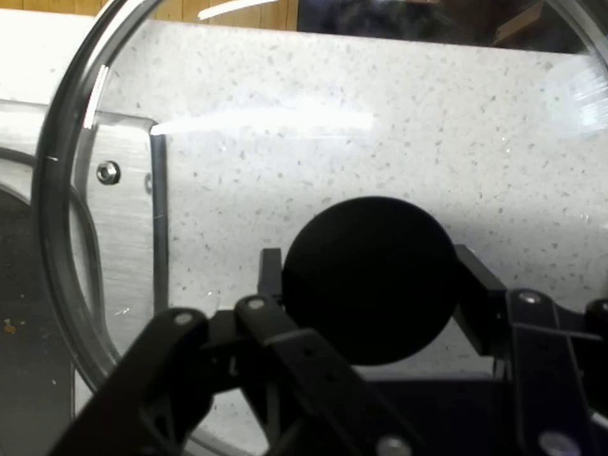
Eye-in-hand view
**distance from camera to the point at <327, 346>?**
approximately 9.6 centimeters

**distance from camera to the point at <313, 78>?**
approximately 20.6 centimeters

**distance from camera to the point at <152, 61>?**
approximately 20.3 centimeters

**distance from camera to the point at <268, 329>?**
approximately 10.8 centimeters

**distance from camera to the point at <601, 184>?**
approximately 21.9 centimeters

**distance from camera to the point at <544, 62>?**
approximately 20.6 centimeters

